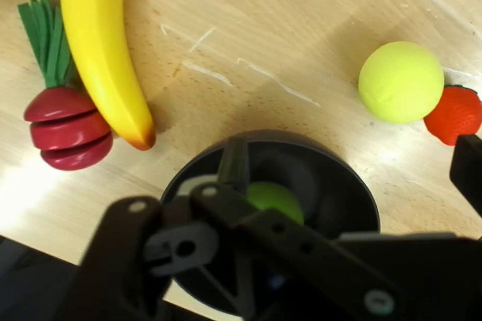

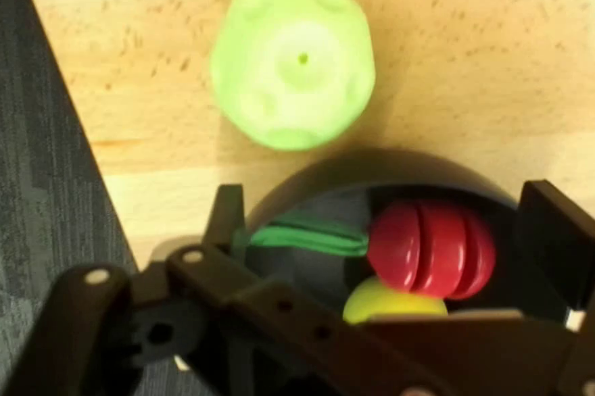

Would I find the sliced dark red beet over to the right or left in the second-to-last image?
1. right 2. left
2
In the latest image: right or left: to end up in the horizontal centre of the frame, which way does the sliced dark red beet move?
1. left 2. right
1
